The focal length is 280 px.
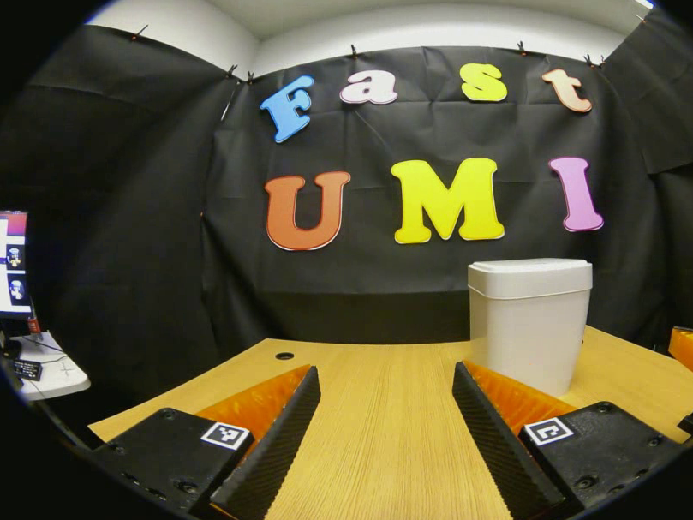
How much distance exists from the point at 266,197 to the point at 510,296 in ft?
2.688

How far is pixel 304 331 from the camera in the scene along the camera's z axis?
838 mm

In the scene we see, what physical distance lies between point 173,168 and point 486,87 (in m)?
1.169

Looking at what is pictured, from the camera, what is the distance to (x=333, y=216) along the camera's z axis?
838 millimetres

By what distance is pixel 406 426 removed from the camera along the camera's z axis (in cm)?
34.1

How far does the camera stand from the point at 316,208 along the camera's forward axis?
2.794ft

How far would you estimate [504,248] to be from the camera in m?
0.710

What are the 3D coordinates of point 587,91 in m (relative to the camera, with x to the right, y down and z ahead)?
(0.929, -0.787, 0.554)

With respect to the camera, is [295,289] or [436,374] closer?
[436,374]

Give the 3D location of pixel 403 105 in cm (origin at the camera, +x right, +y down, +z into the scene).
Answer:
(17.9, -61.0, 79.7)

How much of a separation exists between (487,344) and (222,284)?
83.8 cm

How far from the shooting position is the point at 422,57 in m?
0.785

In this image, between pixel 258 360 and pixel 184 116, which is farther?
pixel 184 116

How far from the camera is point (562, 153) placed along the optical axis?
2.102 ft

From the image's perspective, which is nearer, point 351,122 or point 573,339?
point 573,339

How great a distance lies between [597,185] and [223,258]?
132.7 centimetres

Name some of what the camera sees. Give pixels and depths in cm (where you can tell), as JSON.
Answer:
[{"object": "wooden table", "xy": [383, 446], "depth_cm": 29.6}, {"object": "small white side table", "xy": [49, 368]}, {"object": "monitor", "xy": [2, 266]}, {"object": "white desktop garbage bin", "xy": [528, 320], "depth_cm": 30.8}]

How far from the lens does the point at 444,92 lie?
0.766 meters
